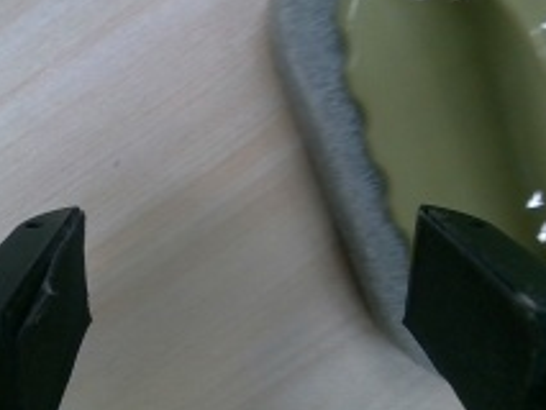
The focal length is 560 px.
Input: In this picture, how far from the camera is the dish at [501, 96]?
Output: around 12.4 cm
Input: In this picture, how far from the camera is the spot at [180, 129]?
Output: around 15.0 cm
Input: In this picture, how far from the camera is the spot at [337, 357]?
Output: around 16.9 cm
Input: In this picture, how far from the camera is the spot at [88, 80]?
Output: around 14.2 cm
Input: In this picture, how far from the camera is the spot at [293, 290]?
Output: around 16.3 cm
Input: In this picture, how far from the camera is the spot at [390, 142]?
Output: around 13.8 cm
